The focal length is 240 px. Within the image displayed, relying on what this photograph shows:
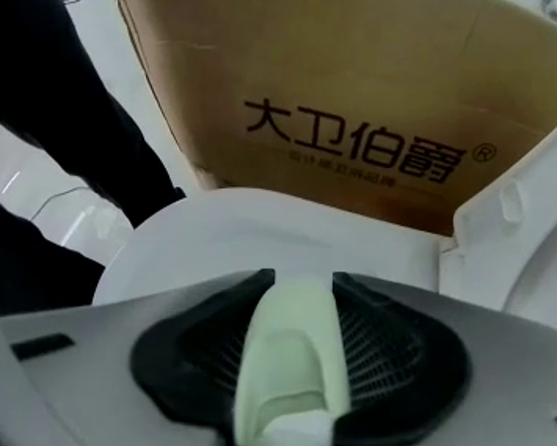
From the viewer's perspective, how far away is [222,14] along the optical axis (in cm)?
21.4

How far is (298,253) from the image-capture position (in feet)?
1.018

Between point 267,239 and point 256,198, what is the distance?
5.7 centimetres

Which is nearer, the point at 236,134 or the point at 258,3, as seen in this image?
the point at 258,3

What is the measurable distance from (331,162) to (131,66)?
4.825ft

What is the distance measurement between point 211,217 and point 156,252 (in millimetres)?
85

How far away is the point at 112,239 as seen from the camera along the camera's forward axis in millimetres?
769

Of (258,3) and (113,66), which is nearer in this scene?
(258,3)

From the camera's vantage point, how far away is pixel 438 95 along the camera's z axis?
205mm

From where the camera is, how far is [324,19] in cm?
18.2

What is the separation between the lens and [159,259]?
303mm

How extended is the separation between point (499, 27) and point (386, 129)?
0.184 meters

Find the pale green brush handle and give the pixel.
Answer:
(284,434)

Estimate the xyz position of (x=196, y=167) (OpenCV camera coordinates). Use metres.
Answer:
(-0.215, -0.138, 0.597)

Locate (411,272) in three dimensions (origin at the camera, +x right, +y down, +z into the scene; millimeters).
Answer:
(158, 66, 266)

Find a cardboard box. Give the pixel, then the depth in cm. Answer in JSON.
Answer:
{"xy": [355, 80], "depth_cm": 23.5}

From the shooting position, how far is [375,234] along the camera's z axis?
296 millimetres

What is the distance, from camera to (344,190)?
432 millimetres

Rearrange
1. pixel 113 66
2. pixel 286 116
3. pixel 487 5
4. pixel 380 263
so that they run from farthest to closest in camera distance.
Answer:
pixel 113 66 → pixel 286 116 → pixel 380 263 → pixel 487 5
